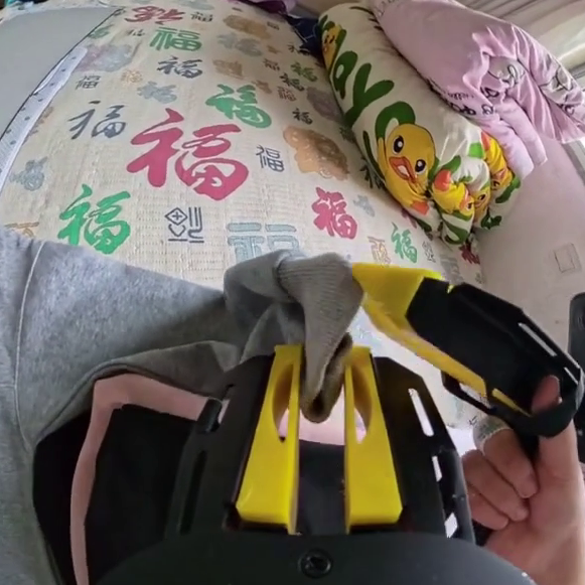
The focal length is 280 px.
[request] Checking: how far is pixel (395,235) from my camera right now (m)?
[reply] I'd say 0.742 meters.
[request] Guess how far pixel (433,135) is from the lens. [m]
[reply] Approximately 0.559 meters.
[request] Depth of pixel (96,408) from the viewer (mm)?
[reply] The depth is 220 millimeters.
